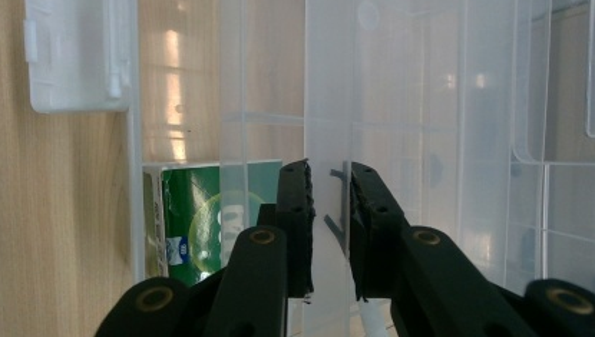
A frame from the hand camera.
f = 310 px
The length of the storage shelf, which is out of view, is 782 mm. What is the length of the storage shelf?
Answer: It is 782 mm.
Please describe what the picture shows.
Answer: A black two-fingered gripper is positioned over a translucent plastic container on a light wood-grain surface, with a green and white item near its left side.
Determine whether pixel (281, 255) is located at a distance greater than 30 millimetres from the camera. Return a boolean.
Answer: true
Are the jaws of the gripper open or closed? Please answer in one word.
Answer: Open
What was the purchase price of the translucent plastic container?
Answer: The price of the container cannot be determined from the photo.
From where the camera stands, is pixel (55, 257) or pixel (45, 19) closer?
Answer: Pixel (55, 257) and pixel (45, 19) differ in depth, and the closer of them is pixel (45, 19).
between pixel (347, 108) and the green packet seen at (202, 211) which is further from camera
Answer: Between the green packet seen at (202, 211) and pixel (347, 108), the one that lies farther from the camera is the green packet seen at (202, 211).
